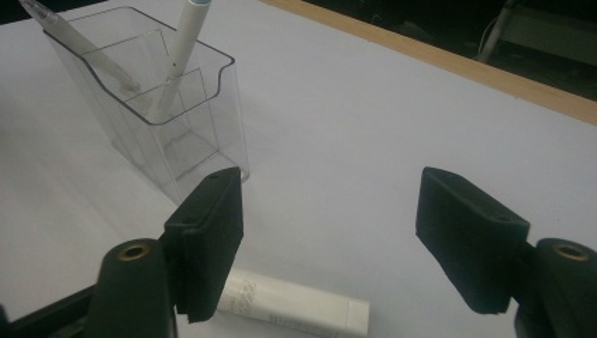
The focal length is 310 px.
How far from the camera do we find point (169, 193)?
22.3 cm

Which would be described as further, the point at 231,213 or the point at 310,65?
the point at 310,65

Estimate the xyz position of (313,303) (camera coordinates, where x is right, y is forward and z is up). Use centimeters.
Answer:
(0.8, 16.3, -7.2)

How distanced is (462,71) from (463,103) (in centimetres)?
10.7

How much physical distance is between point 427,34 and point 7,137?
2173mm

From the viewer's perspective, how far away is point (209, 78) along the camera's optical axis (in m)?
0.209

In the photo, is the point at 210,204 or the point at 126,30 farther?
the point at 126,30

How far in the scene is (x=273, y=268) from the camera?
0.200 meters

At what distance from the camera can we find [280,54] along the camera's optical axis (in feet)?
1.320

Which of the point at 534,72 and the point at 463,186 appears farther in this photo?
the point at 534,72

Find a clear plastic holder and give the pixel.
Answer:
[204, 106]

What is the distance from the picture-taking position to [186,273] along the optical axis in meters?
0.066

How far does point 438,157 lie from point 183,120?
0.219 metres

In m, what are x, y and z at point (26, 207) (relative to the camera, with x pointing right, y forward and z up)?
(-0.202, 0.225, -0.029)

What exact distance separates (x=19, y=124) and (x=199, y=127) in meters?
0.232

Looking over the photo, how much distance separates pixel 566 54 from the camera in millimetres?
1357

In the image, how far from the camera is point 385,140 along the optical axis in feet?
0.951

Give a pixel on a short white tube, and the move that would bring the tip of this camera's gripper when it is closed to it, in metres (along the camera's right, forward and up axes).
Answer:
(294, 307), offset (-0.011, 0.048, -0.067)

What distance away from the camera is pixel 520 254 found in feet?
0.216
